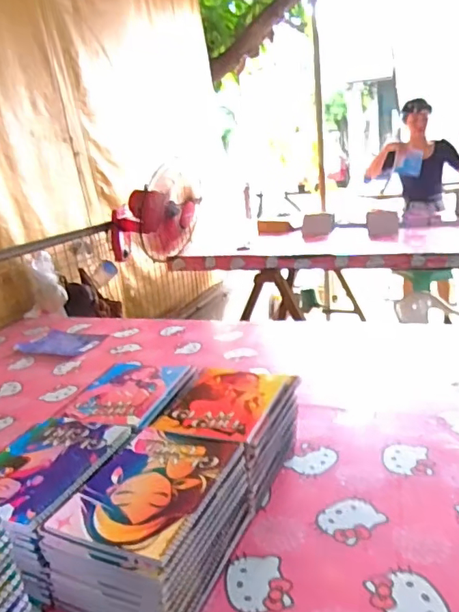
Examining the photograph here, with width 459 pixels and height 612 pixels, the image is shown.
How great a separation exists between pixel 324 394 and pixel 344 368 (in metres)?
0.14

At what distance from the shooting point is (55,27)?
2.12m

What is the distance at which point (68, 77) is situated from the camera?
220.6cm

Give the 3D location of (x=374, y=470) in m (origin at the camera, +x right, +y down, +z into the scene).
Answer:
(0.216, 0.245, 0.748)

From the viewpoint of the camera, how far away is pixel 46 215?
7.170ft

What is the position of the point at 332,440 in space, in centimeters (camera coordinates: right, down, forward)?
(17.2, 22.4, 83.4)

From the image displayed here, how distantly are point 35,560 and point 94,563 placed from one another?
0.08m

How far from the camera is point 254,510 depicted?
675mm

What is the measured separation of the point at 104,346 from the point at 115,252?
0.93 metres

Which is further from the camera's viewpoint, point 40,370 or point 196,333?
point 196,333

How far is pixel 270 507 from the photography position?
69.5 centimetres

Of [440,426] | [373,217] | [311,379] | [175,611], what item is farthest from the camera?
[373,217]

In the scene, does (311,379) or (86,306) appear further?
(86,306)

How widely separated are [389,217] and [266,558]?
215.9 cm

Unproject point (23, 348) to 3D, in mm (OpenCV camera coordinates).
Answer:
(-580, 119, 1416)

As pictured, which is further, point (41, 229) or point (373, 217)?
point (373, 217)

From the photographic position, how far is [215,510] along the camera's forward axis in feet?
1.86

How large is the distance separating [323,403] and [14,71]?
1.78 m

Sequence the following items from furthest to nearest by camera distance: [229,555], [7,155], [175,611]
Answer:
[7,155] > [229,555] > [175,611]

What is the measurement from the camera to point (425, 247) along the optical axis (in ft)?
8.37

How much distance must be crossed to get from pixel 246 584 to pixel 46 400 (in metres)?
0.67

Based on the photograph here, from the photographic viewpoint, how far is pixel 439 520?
638 millimetres

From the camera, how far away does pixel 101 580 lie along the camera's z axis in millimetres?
517
